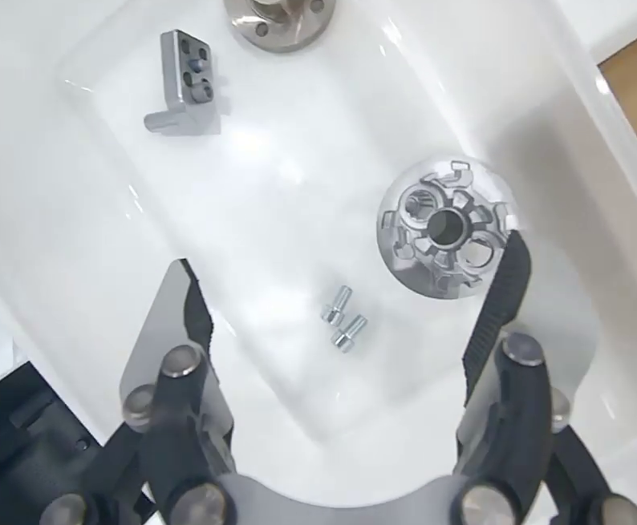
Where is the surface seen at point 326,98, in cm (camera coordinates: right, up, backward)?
(0.3, 8.8, -20.6)

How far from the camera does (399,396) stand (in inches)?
9.38

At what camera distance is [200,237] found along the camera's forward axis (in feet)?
0.761

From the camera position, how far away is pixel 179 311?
0.347 ft

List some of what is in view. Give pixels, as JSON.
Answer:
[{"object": "round hub", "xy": [443, 236]}]

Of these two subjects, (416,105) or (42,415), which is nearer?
(416,105)

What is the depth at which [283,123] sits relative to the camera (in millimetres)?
212

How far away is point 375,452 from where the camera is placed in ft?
0.806

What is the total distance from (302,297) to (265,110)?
109 mm

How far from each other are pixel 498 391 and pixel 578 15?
0.213m

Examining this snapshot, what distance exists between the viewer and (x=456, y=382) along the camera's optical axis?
23.3 centimetres

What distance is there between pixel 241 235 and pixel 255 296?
3.7 cm

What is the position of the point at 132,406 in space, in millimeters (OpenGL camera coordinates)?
(-40, -31, -88)

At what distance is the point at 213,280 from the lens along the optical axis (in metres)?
0.236

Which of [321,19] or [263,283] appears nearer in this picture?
[321,19]

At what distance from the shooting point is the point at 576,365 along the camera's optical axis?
7.7 cm

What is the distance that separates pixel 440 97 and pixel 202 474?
0.639 ft

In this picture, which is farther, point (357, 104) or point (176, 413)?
point (357, 104)
